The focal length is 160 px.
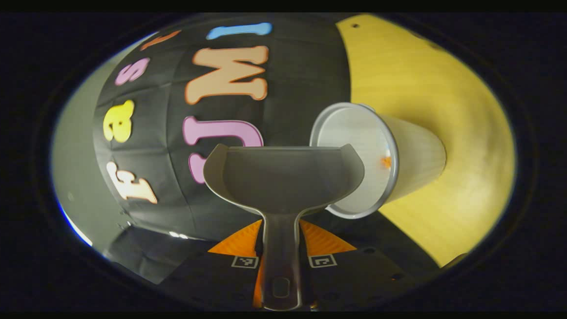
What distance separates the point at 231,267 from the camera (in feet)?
0.184

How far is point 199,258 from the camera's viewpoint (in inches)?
2.34

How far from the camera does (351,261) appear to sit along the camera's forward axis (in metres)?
0.058

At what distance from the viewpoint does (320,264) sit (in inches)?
2.42

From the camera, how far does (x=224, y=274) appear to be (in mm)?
49

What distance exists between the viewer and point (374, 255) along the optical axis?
0.196 feet

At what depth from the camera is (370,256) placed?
59mm
